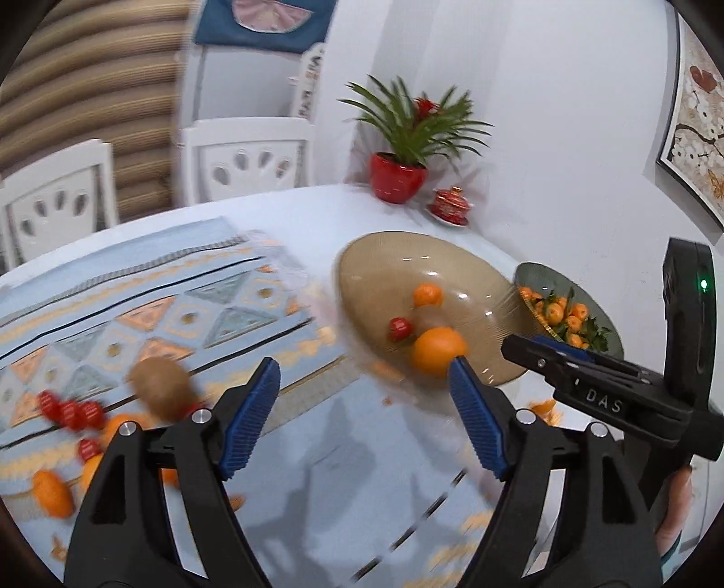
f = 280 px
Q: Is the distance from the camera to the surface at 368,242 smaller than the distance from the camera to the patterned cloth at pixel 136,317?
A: Nope.
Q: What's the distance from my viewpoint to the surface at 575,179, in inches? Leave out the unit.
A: 18.4
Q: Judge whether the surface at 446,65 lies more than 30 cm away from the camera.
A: Yep.
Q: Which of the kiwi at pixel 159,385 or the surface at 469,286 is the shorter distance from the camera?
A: kiwi at pixel 159,385
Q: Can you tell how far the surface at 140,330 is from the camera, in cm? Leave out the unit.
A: 23.3
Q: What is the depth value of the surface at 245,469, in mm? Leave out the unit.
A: 175
